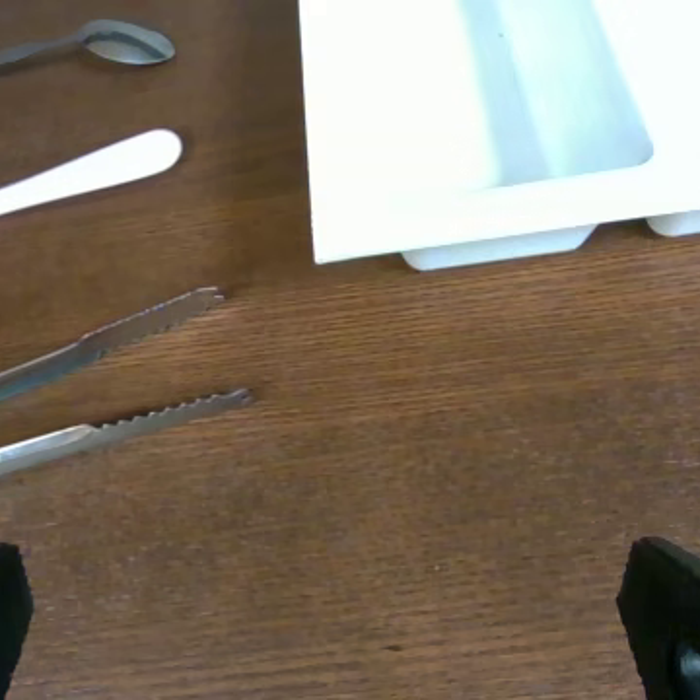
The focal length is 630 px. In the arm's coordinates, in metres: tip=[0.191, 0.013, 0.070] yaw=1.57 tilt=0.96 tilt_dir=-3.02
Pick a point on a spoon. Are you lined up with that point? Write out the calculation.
Spoon: pixel (129, 45)
Spot straight below the gripper: (375, 623)
Offset right in the image ≈ -0.105 m
Offset up in the image ≈ 0.244 m
Image right, in the arm's axes = (cos(yaw), sin(yaw)) = (cos(1.57), sin(1.57)) = (0.001, 1.000)
Image up, in the arm's axes = (-sin(yaw), cos(yaw)) = (-1.000, 0.001)
Move = offset right · image right + offset up · image up = -0.105 · (0.001, 1.000) + 0.244 · (-1.000, 0.001) = (-0.244, -0.105) m
New position = tip + move = (0.191, 0.013) + (-0.244, -0.105) = (-0.053, -0.092) m
Distance to move = √((-0.244)² + (-0.105)²) = 0.266 m
Lined up (within 0.02 m)? 0.266 ≥ 0.02, so no
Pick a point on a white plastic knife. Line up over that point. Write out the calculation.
White plastic knife: pixel (142, 156)
Spot straight below the gripper: (375, 623)
Offset right in the image ≈ -0.089 m
Offset up in the image ≈ 0.174 m
Image right, in the arm's axes = (cos(yaw), sin(yaw)) = (cos(1.57), sin(1.57)) = (0.001, 1.000)
Image up, in the arm's axes = (-sin(yaw), cos(yaw)) = (-1.000, 0.001)
Move = offset right · image right + offset up · image up = -0.089 · (0.001, 1.000) + 0.174 · (-1.000, 0.001) = (-0.174, -0.089) m
New position = tip + move = (0.191, 0.013) + (-0.174, -0.089) = (0.017, -0.076) m
Distance to move = √((-0.174)² + (-0.089)²) = 0.195 m
Lined up to begin with (within 0.02 m)? 0.195 ≥ 0.02, so no
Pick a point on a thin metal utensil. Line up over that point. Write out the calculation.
Thin metal utensil: pixel (78, 438)
Spot straight below the gripper: (375, 623)
Offset right in the image ≈ -0.094 m
Offset up in the image ≈ 0.055 m
Image right, in the arm's axes = (cos(yaw), sin(yaw)) = (cos(1.57), sin(1.57)) = (0.001, 1.000)
Image up, in the arm's axes = (-sin(yaw), cos(yaw)) = (-1.000, 0.001)
Move = offset right · image right + offset up · image up = -0.094 · (0.001, 1.000) + 0.055 · (-1.000, 0.001) = (-0.055, -0.094) m
New position = tip + move = (0.191, 0.013) + (-0.055, -0.094) = (0.136, -0.081) m
Distance to move = √((-0.055)² + (-0.094)²) = 0.109 m
Lined up to begin with (within 0.02 m)? 0.109 ≥ 0.02, so no
